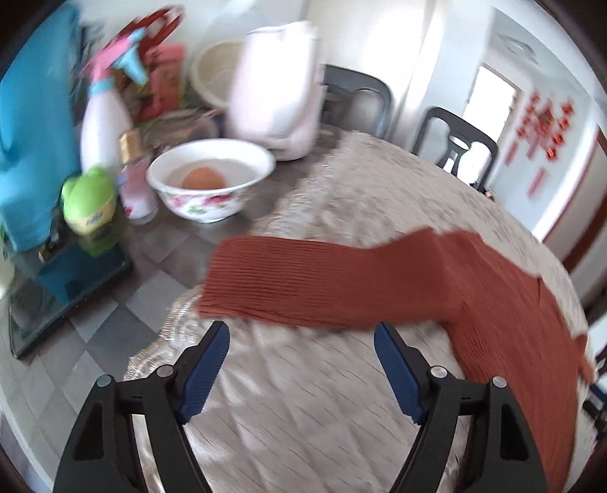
Query: Let me know the depth of the spot at <200, 239>.
A: 17.6 centimetres
B: 8.4 centimetres
Result: A
Query: hey which is further back, the spot at <248, 381> or the spot at <242, 204>
A: the spot at <248, 381>
B: the spot at <242, 204>
Result: B
Query: Which one is more in the foreground, the spot at <305, 353> or the spot at <277, 80>?
A: the spot at <277, 80>
B: the spot at <305, 353>
Result: B
Query: Please give distance of the spot at <256, 329> from the spot at <305, 353>.
A: 3.2 centimetres
B: 4.7 centimetres
C: 6.9 centimetres
Result: A
